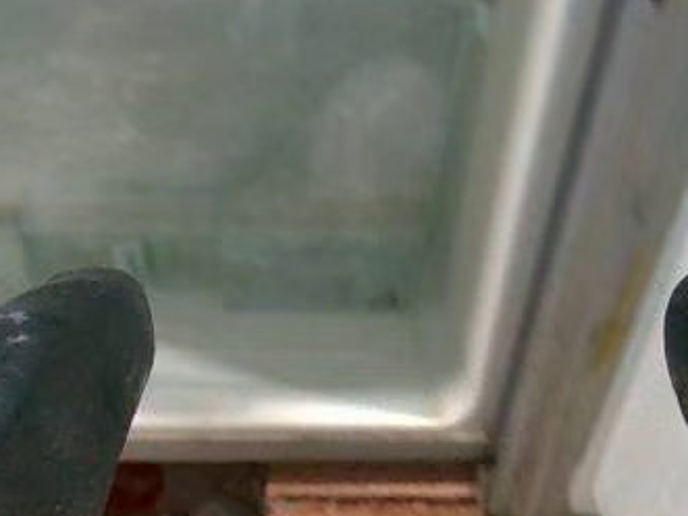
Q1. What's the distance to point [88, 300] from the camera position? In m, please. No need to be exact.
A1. 0.09

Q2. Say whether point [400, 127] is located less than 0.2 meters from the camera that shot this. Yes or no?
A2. No

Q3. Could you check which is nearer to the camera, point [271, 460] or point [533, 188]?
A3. point [533, 188]

